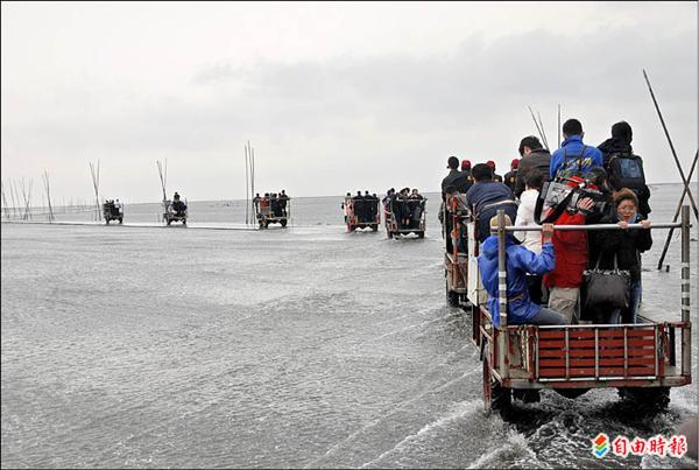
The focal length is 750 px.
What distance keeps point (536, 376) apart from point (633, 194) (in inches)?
72.7

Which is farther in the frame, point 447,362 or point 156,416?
point 447,362

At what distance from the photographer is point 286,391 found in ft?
23.9

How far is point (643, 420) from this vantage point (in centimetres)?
613

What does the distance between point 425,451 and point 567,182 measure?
2324 mm

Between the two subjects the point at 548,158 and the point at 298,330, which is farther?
the point at 298,330

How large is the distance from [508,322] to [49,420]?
3885mm

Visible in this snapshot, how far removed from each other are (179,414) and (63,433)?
3.22 ft

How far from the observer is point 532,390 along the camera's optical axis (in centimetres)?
615

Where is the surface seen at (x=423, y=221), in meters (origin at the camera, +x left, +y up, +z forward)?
(-3.04, 0.57, 30.67)

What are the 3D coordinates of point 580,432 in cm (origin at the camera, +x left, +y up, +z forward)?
(-183, -156, 590)

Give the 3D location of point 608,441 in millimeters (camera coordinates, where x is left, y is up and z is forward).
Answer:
(-1961, -1560, 5652)

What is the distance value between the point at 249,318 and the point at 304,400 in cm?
479

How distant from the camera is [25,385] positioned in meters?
5.30

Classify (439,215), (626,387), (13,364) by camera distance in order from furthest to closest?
(439,215), (626,387), (13,364)

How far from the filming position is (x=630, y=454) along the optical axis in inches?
211

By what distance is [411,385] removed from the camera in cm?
738

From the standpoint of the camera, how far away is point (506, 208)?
7.58 m

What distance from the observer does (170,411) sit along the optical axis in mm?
6645

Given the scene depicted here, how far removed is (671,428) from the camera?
5.89 metres

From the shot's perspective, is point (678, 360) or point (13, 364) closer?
point (13, 364)

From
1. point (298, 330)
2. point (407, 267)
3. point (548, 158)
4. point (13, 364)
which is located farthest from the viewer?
point (407, 267)

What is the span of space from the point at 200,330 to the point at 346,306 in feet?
9.45
